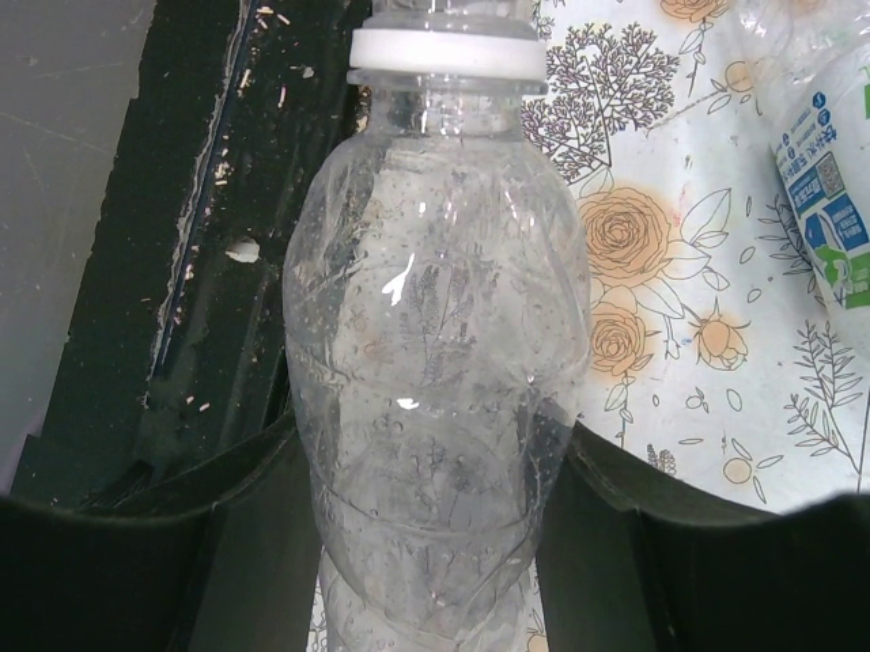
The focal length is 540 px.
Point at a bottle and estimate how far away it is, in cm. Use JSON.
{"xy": [437, 268], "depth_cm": 7.6}
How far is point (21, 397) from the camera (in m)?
0.27
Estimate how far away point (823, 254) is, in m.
0.17
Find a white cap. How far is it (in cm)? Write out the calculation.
Pixel: (397, 50)
Edges: (352, 47), (546, 60)
Size in pixels = √((546 − 352)² + (60 − 47)²) = 194 px
True size ≈ 2.9 cm
Distance = focal length × true size ÷ size in pixels = 540 × 2.9 ÷ 194 = 8.1 cm
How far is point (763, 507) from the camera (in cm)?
18.9
